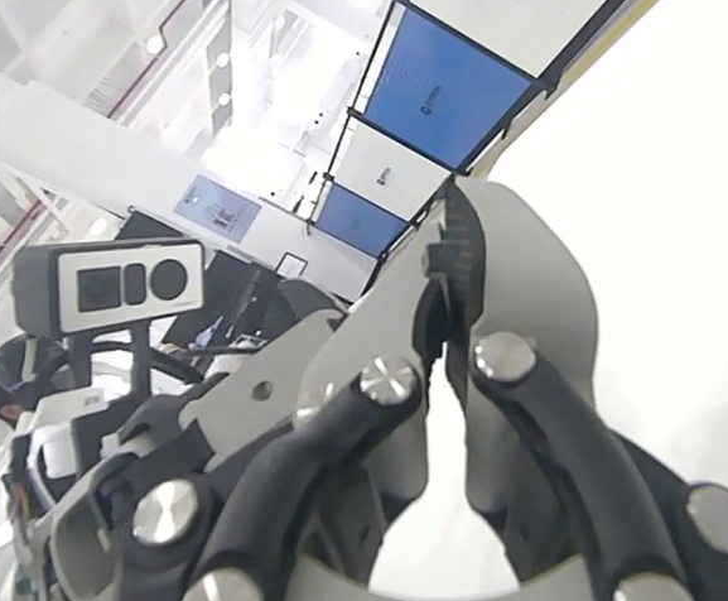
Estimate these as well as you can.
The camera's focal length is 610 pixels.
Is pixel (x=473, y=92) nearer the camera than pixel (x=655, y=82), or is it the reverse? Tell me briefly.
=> Closer: pixel (x=655, y=82)
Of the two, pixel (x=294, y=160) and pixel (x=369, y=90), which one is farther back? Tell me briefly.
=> That would be pixel (x=294, y=160).
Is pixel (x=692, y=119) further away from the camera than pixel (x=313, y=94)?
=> no
